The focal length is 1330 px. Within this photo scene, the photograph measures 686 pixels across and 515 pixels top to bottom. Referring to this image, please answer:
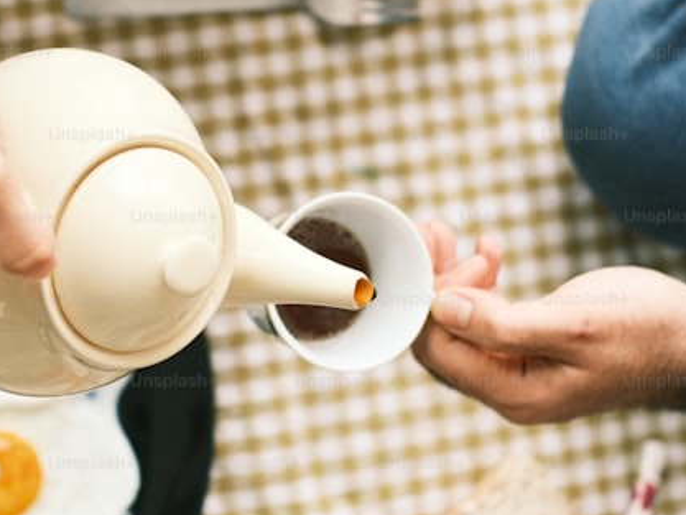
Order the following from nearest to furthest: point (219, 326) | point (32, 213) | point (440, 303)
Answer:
point (32, 213), point (440, 303), point (219, 326)

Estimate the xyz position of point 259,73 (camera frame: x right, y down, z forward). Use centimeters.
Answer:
(-6, -14, 100)

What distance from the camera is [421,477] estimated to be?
104 centimetres

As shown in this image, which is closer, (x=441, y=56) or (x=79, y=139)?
(x=79, y=139)

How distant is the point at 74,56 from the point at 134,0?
0.40 m

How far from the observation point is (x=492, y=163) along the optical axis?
3.45 ft

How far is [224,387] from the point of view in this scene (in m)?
1.00

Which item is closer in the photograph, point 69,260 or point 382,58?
point 69,260

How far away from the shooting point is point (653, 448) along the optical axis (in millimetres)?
1057

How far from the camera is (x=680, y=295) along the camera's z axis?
34.1 inches

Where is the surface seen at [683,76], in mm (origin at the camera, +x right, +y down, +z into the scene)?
(235, -127, 959)

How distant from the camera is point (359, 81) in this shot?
1.02 metres

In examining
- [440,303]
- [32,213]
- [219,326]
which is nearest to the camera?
[32,213]

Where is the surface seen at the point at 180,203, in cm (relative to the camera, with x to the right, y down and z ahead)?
(-6, -2, 52)

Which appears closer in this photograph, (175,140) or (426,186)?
(175,140)

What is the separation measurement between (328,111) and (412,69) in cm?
7

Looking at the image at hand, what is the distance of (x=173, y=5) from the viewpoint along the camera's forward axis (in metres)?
0.95

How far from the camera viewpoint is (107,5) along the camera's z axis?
94cm

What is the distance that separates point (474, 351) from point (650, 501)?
29 cm

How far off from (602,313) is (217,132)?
1.06 feet

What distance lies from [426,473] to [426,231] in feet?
0.82

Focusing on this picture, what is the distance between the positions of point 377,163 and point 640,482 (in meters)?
0.31

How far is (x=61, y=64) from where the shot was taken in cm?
55
